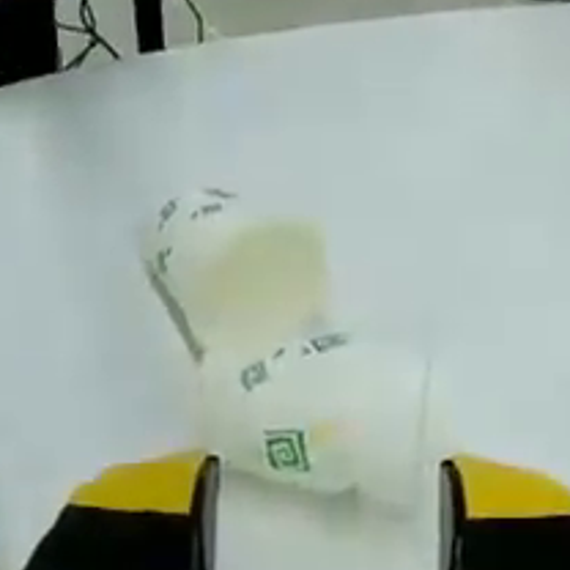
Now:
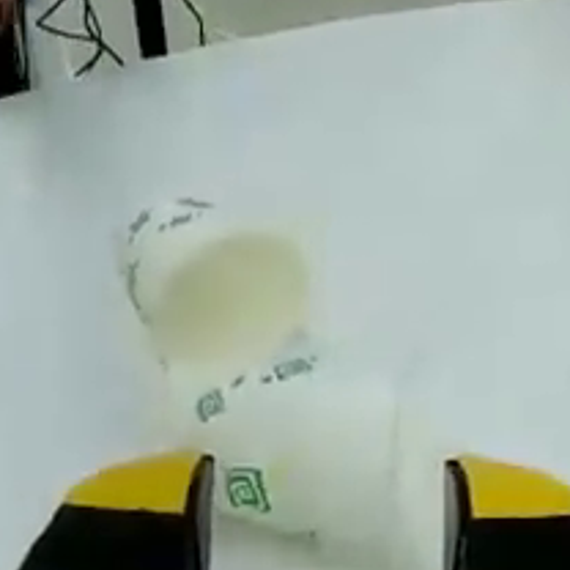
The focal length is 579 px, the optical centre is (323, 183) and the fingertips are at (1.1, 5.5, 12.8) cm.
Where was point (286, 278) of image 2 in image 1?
[306, 266]
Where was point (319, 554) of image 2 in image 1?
[360, 513]
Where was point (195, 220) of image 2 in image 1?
[225, 209]
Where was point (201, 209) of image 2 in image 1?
[228, 199]
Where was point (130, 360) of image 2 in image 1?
[157, 344]
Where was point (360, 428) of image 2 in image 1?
[394, 397]
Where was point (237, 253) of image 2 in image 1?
[266, 241]
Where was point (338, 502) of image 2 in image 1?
[374, 465]
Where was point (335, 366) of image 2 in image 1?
[366, 342]
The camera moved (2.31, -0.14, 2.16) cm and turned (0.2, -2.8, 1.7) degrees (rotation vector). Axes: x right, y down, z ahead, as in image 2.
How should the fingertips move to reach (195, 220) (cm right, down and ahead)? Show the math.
In image 1: (225, 209)
Lens distortion: small
With the camera's turn undone = (225, 209) rotated by (-0.2, 2.8, -1.7) degrees = (255, 213)
Shift in x = 255 - 195 = 60 px
Pixels from centre = 255 - 323 = -68 px
Depth = (focal length * move right - pixels from centre * move ahead) / shift = (579 * 2.31 - (-68) * 2.16) / 60 = (1337.49 - (-146.88)) / 60 = 1484.37 / 60 = 24.7 cm
Right of the camera = (x - centre x) * depth / focal length = (195 - 323) * 24.7 / 579 = -5.5 cm
Down from the camera = (y - centre y) * depth / focal length = (220 - 183) * 24.7 / 579 = 1.6 cm
Offset = (right, down, depth) - fingertips = (-5.5, 1.6, 24.7) - (1.1, 5.5, 12.8) = (-6.6, -3.9, 11.9) cm
Is that point where the fingertips would close? no
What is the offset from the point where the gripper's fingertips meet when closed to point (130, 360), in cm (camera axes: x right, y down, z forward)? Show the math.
In image 1: (157, 344)
Lens distortion: too large to triangulate
Estimated depth: about 25.3 cm
Right of the camera: about -9.1 cm
Down from the camera: about 8.3 cm
Offset = (right, down, depth) - fingertips = (-9.1, 8.3, 25.3) - (1.1, 5.5, 12.8) = (-10.2, 2.8, 12.5) cm
Is that point where the fingertips would close? no
